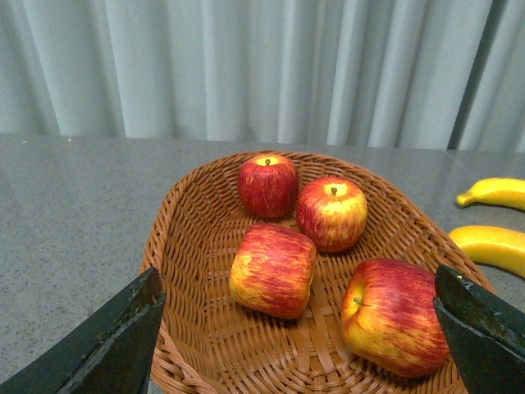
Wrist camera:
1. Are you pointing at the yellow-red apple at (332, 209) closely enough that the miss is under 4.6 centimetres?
No
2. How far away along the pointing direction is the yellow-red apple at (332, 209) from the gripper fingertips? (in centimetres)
Depth-wise, along the approach, the yellow-red apple at (332, 209) lies in front of the fingers by 17.7 centimetres.
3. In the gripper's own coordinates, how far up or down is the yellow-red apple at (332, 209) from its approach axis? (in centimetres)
In the gripper frame, the vertical correction needed to align with the yellow-red apple at (332, 209) is 8.6 centimetres down.
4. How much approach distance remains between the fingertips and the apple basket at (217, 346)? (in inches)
Looking down the gripper's axis, the fingertips are behind the apple basket at (217, 346) by 2.9 inches.
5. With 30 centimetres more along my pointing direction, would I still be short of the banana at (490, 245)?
No
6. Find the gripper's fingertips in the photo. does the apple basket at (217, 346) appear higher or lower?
The apple basket at (217, 346) is lower in the photo.
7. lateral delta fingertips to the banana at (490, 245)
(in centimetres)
Centering the tool tip on the banana at (490, 245) calls for a sideways translation of 22.4 centimetres to the right.
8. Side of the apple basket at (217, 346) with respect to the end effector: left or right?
For alignment with the apple basket at (217, 346), the direction of travel is left.
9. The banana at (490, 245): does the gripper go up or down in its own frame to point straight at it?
In gripper coordinates, pointing straight at the banana at (490, 245) requires the gripper to move down.
